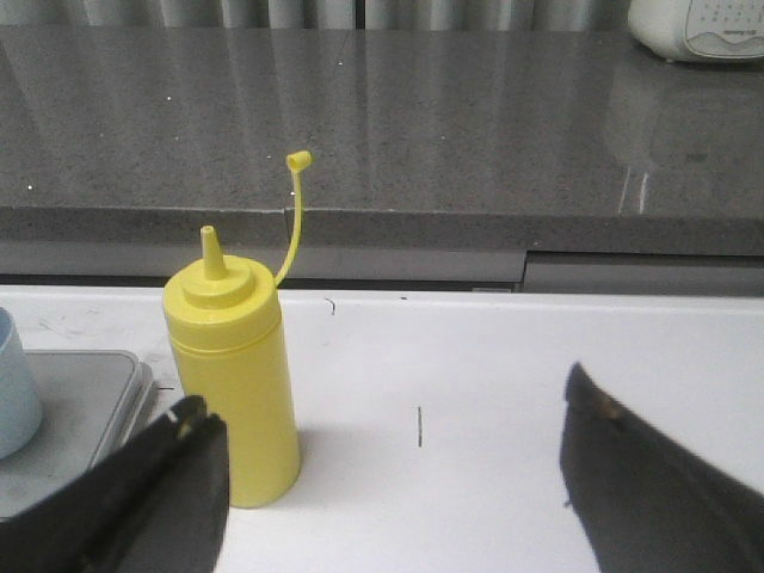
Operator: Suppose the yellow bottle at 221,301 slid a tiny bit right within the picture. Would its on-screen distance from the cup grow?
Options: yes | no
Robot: yes
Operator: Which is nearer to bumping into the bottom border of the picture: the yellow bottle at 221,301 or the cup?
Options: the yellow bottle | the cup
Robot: the cup
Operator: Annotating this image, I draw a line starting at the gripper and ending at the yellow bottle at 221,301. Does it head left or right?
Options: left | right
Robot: left
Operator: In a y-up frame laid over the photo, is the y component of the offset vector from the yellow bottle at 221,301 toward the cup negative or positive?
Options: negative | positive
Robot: negative
